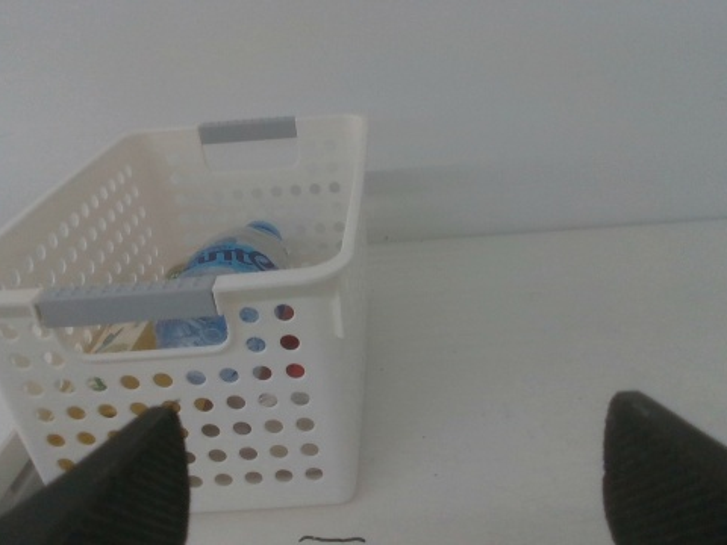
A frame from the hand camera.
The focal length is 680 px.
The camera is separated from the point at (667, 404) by 0.399 m.
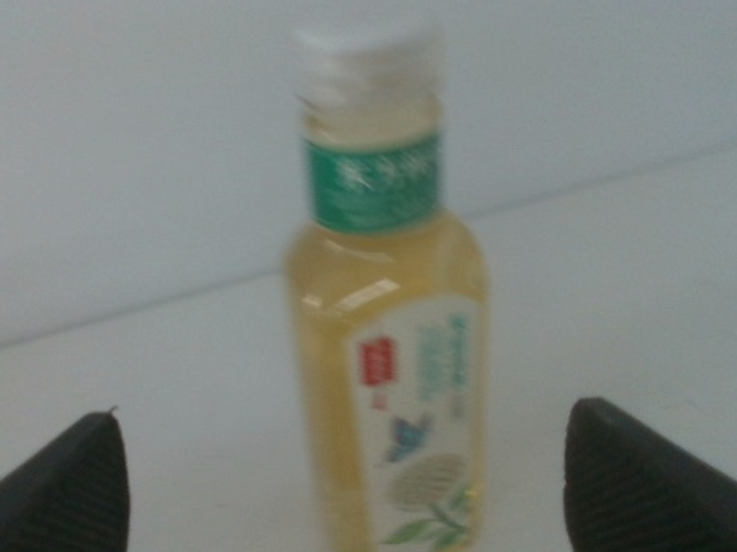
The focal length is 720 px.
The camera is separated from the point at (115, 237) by 0.436 m.
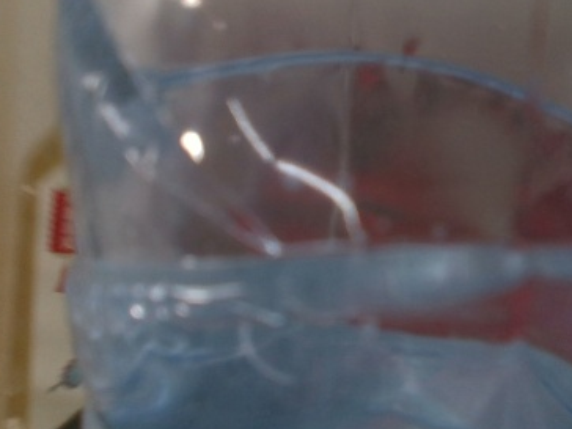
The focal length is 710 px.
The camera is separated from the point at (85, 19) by 0.279 m.
